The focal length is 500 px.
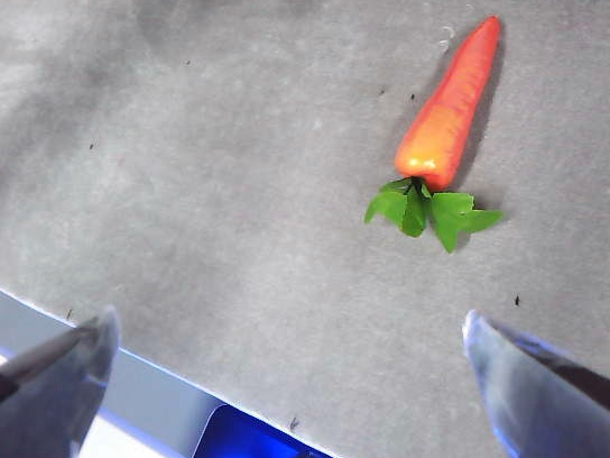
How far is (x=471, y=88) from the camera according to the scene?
0.344 metres

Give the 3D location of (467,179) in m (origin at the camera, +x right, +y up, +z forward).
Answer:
(0.111, 0.034, 0.348)

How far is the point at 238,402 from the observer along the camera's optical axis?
0.354 m

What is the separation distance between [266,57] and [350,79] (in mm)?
83

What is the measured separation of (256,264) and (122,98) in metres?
0.226

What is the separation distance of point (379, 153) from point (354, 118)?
0.037 meters

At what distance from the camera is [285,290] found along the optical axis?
366 mm

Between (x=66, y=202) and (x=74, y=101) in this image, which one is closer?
(x=66, y=202)

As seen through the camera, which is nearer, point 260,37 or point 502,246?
point 502,246

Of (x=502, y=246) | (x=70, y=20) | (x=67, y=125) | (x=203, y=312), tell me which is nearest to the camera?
(x=502, y=246)

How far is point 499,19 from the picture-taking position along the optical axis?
1.235 feet

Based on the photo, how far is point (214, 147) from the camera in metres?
0.425

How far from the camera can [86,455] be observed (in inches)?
15.21

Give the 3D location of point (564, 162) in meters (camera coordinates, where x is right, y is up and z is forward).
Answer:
(0.167, 0.043, 0.330)

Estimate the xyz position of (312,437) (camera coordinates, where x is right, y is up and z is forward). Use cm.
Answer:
(0.5, -13.5, 33.0)

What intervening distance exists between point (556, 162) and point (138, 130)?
343 millimetres

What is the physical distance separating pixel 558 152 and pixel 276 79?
0.224 metres

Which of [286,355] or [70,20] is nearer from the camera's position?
[286,355]

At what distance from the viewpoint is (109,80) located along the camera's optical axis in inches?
19.43

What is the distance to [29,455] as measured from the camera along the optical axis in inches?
3.65

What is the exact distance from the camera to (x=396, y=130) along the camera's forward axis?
14.80 inches

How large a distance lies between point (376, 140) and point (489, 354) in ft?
0.901

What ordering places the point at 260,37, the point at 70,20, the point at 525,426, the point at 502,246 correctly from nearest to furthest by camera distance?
the point at 525,426 → the point at 502,246 → the point at 260,37 → the point at 70,20
